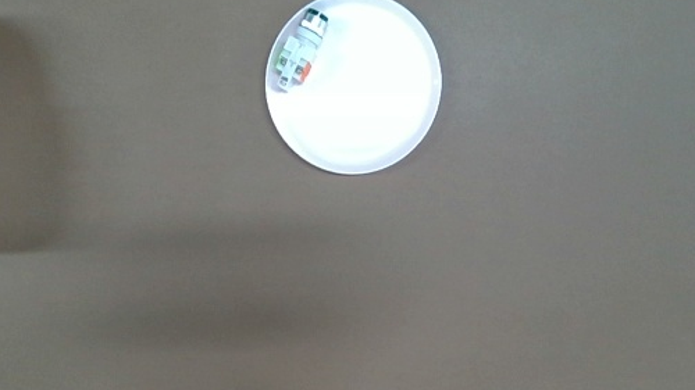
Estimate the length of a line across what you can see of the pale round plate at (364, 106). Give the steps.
Physical size ≈ 18.4 cm
Opposite edges: (266, 83), (441, 83)
Size in the image = 441 - 266 = 175 px
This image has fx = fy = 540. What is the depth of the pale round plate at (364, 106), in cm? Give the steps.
Depth = focal length * physical size / size in the image = 540 * 18.4 / 175 = 56.8 cm
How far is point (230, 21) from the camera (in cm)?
56.4
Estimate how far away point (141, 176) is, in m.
0.603
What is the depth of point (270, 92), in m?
0.567
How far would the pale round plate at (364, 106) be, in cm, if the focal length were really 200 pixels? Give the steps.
Depth = focal length * physical size / size in the image = 200 * 18.4 / 175 = 21.0 cm
